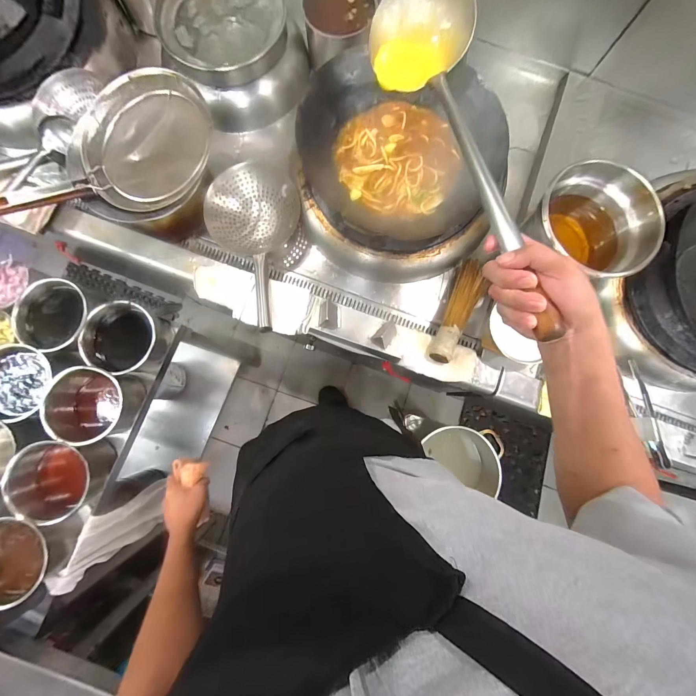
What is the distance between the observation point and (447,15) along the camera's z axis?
16.27 inches

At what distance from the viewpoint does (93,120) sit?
0.65 m

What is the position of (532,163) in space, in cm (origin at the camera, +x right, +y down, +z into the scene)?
(51.4, -51.4, 87.4)

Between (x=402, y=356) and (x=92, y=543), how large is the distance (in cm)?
82.8

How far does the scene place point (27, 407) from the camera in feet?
2.11

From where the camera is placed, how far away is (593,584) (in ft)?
0.56

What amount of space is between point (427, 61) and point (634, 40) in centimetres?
74.2

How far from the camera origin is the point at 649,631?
0.15 m

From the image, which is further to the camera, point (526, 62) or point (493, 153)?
point (526, 62)

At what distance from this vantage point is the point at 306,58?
2.821 ft

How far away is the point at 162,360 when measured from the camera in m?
0.73

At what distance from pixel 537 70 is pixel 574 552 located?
4.153ft

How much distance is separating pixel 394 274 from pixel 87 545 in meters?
0.96

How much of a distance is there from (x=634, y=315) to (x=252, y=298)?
0.90 metres

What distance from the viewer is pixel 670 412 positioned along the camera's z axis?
0.81 m

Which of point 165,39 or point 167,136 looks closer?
point 167,136

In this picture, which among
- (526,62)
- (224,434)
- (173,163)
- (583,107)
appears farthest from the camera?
(224,434)

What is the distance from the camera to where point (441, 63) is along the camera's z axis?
42.9cm

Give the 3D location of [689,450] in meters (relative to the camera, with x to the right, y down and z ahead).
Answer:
(0.790, 0.237, 0.725)

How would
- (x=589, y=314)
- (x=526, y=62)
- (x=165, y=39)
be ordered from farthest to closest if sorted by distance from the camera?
1. (x=526, y=62)
2. (x=165, y=39)
3. (x=589, y=314)

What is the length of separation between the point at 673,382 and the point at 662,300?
236mm

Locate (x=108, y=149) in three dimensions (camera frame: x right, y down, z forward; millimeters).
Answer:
(-509, -423, 668)

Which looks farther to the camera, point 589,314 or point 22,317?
point 22,317
